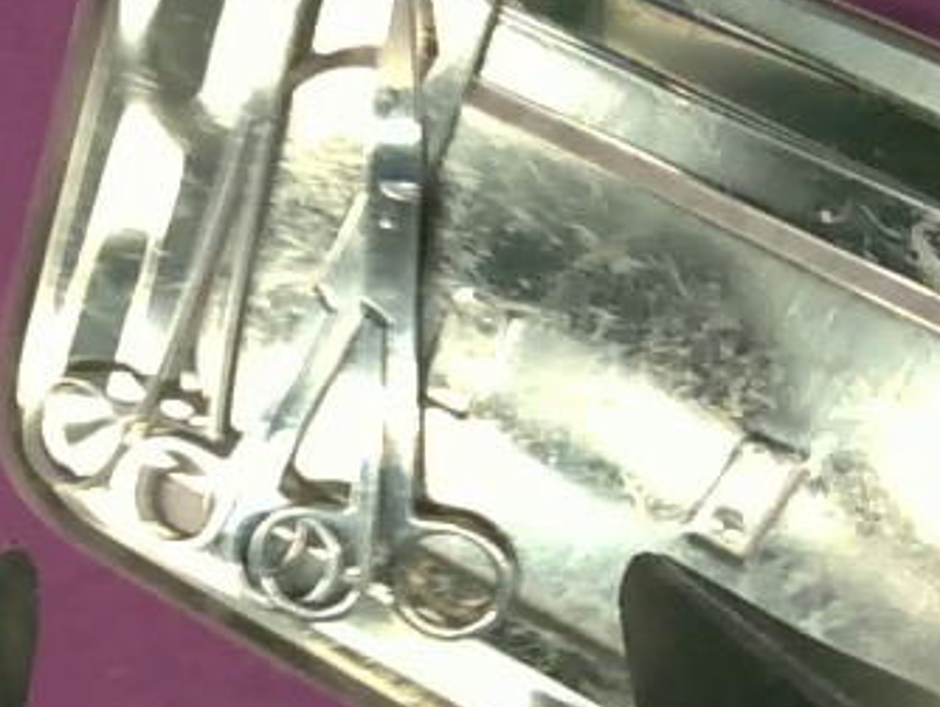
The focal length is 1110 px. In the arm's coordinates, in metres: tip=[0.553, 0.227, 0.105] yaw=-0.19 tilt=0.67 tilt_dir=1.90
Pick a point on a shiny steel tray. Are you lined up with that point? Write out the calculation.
Shiny steel tray: pixel (811, 311)
Spot straight below the gripper: (480, 420)
Error right in the image ≈ 0.059 m
Error up in the image ≈ 0.027 m
Image right, in the arm's axes = (cos(yaw), sin(yaw)) = (cos(-0.19), sin(-0.19)) = (0.982, -0.189)
Image up, in the arm's axes = (-sin(yaw), cos(yaw)) = (0.189, 0.982)
Move = error right * image right + error up * image up = 0.059 * (0.982, -0.189) + 0.027 * (0.189, 0.982) = (0.063, 0.015) m
Goal = tip + move = (0.553, 0.227) + (0.063, 0.015) = (0.616, 0.242) m
Distance to move = sqrt(0.063^2 + 0.015^2) = 0.065 m
Lined up (within 0.02 m)? 0.065 >= 0.02, so no
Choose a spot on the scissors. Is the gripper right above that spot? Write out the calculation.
Scissors: pixel (310, 556)
Spot straight below the gripper: (480, 420)
Error right in the image ≈ -0.037 m
Error up in the image ≈ -0.036 m
Image right, in the arm's axes = (cos(yaw), sin(yaw)) = (cos(-0.19), sin(-0.19)) = (0.982, -0.189)
Image up, in the arm's axes = (-sin(yaw), cos(yaw)) = (0.189, 0.982)
Move = error right * image right + error up * image up = -0.037 * (0.982, -0.189) + (-0.036) * (0.189, 0.982) = (-0.043, -0.028) m
Goal = tip + move = (0.553, 0.227) + (-0.043, -0.028) = (0.510, 0.199) m
Distance to move = sqrt((-0.043)^2 + (-0.028)^2) = 0.051 m
Lined up (within 0.02 m)? 0.051 >= 0.02, so no
